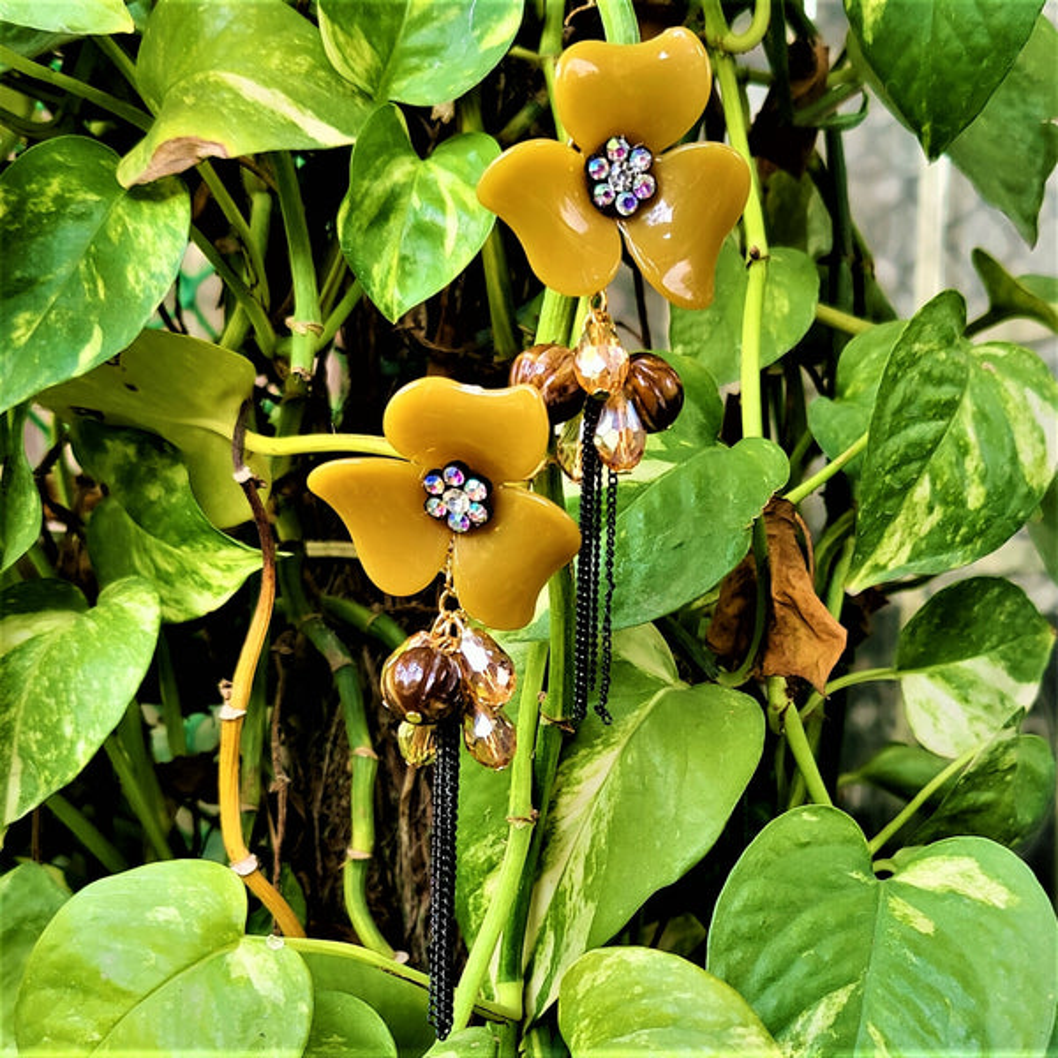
Q: I need the length of the green leaf seen at (635,812). (in m) Tell me briefly.
A: I'd put the green leaf seen at (635,812) at 0.068 m.
Q: The bead cluster dangle seen at (429,734) — how wide is it in reality in m? Tell me briefly.
A: About 0.019 m across.
Q: how long is the thing, the bead cluster dangle seen at (429,734)
(in m) Tell me briefly.
A: Around 0.091 m long.
Q: Range to the bead cluster dangle seen at (429,734) in m? Tell me briefly.
A: I'd say 0.261 m.
